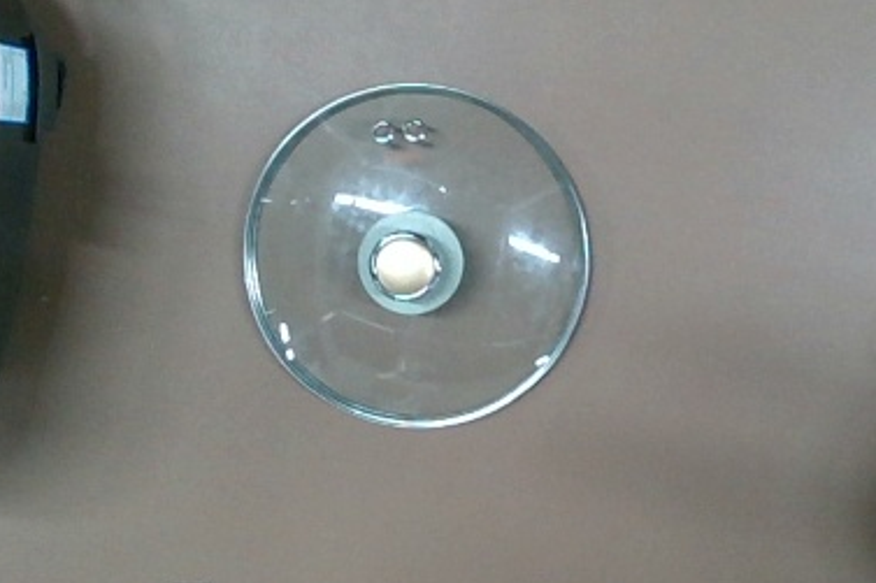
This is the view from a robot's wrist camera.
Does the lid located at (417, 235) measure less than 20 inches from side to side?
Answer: Yes
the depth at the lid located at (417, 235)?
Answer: 58.8 centimetres or so.
